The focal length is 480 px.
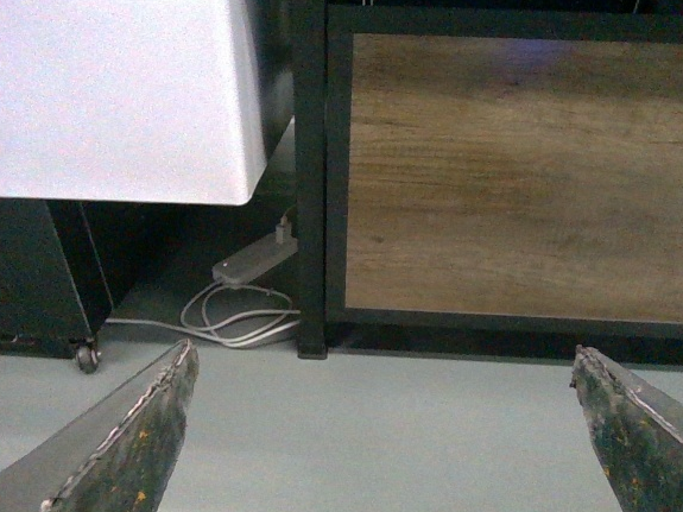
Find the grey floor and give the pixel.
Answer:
(379, 447)

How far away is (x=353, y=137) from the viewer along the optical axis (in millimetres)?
626

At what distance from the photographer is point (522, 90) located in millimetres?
579

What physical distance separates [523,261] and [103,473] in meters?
0.709

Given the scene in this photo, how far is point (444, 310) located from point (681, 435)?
709mm

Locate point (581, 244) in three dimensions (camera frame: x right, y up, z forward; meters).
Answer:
(0.349, 0.017, 0.684)

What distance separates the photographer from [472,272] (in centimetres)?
72.5

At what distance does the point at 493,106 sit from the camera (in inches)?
23.29

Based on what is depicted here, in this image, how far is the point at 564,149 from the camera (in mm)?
612

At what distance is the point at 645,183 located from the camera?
63.0cm

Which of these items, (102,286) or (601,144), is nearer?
(601,144)

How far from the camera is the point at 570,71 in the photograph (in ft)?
1.853

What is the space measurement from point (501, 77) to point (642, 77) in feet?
0.546

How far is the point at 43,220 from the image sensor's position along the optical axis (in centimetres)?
70.8

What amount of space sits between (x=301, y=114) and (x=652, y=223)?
512 mm

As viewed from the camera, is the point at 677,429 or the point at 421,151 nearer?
the point at 677,429

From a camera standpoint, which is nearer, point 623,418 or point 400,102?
point 623,418

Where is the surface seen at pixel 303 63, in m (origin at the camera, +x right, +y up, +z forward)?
(-0.046, 0.235, 0.579)
